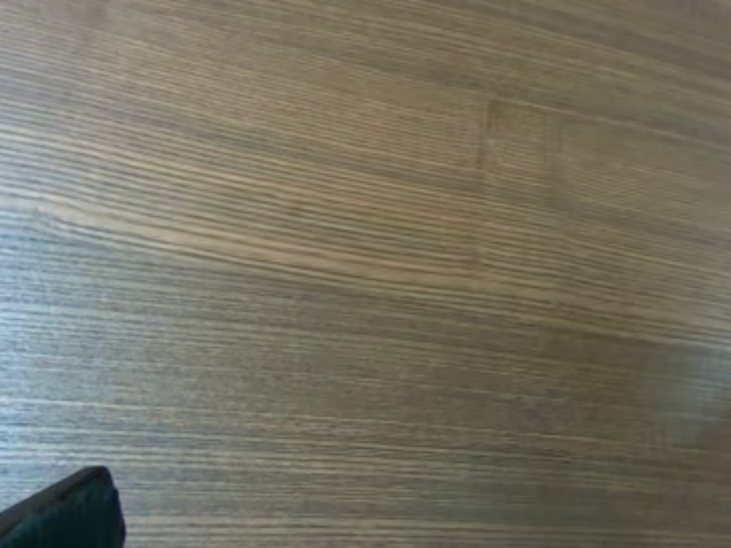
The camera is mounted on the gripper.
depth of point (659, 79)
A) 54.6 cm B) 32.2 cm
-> B)
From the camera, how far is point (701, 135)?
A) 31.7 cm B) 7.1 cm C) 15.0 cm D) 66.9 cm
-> A)
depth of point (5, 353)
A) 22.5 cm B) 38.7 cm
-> A)
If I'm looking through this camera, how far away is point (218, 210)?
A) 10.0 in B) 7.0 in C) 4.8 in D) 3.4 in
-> A)
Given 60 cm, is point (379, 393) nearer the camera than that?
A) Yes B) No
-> A)
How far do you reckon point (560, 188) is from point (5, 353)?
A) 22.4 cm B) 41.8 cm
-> A)
